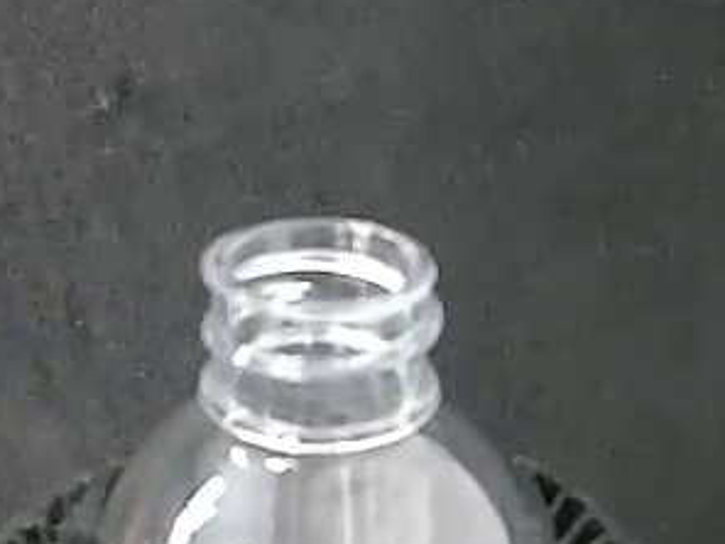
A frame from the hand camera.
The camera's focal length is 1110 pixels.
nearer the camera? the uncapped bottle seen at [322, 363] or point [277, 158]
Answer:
The uncapped bottle seen at [322, 363]
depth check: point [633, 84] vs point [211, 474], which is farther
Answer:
Point [633, 84]
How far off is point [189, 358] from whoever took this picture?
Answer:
23.1 cm
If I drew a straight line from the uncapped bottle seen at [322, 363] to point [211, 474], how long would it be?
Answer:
1.5 cm
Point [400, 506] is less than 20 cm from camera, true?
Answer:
Yes
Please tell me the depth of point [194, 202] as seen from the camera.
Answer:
23.2 cm
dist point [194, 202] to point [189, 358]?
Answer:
3.3 cm
